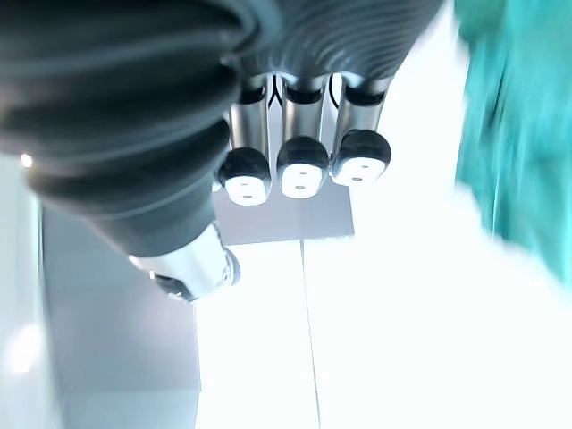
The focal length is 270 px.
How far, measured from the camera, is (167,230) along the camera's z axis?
0.434ft

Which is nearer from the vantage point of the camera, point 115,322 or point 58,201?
point 58,201

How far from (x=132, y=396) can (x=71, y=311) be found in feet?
1.735

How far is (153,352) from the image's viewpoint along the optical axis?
1.376 meters

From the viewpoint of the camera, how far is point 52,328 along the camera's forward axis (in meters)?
1.346

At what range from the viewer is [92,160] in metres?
0.066

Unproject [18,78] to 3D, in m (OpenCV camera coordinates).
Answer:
(-0.048, -0.027, 0.049)

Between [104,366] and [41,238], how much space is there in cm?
72.4

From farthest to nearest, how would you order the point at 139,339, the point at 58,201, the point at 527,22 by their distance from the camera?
the point at 139,339, the point at 527,22, the point at 58,201

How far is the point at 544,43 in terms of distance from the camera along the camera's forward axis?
20.8 centimetres

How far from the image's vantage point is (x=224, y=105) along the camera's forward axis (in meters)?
0.067

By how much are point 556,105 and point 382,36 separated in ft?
0.755

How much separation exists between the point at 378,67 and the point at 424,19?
34 mm

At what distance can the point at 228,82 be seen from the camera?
0.216 ft

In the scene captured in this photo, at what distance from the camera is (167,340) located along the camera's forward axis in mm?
1377

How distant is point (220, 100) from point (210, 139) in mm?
14

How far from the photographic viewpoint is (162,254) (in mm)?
148

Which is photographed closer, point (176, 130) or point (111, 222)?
point (176, 130)

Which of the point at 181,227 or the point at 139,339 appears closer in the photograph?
the point at 181,227

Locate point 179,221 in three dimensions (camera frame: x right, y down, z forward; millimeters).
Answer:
(-48, -2, 132)

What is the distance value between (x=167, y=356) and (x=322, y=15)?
1.595m

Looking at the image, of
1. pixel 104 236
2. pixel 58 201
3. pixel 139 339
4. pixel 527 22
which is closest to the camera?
pixel 58 201

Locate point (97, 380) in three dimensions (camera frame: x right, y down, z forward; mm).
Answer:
(-916, 790, 1361)
